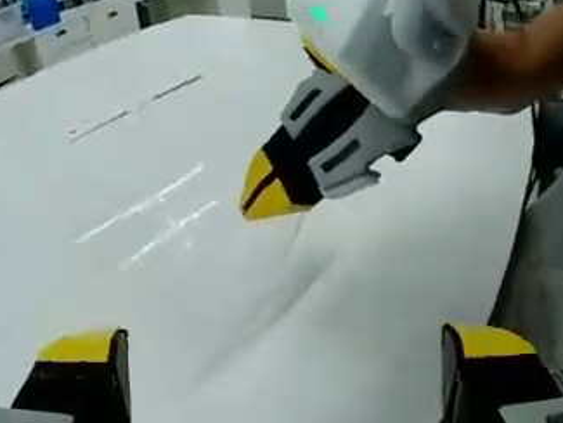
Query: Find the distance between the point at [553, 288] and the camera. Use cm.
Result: 21.4 centimetres
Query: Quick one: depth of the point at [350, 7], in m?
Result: 0.126 metres
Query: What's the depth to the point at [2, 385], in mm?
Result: 206 millimetres
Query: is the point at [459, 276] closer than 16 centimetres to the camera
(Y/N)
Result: N
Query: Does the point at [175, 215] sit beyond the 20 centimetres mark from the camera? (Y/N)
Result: Y
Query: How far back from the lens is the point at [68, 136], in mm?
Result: 519 millimetres
